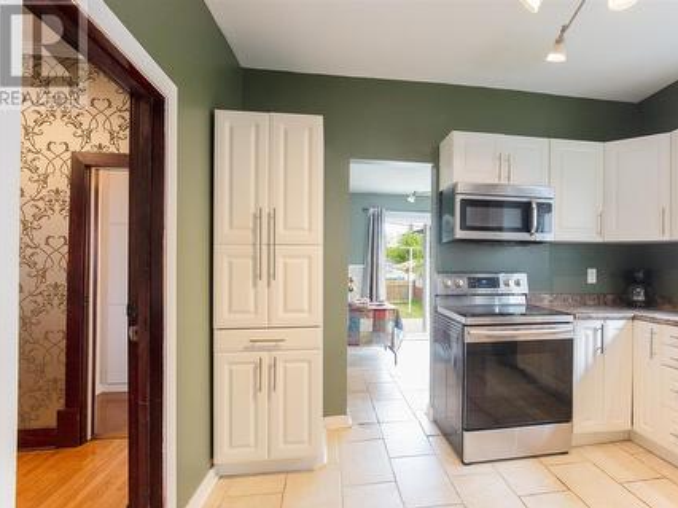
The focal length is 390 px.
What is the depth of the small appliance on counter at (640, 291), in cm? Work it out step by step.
Endpoints: (636, 269), (640, 308)
True size ≈ 31.9 cm
Apparent size = sqrt((640 - 636)^2 + (308 - 269)^2) = 39 px
Depth = focal length * true size / apparent size = 390 * 31.9 / 39 = 319.0 cm
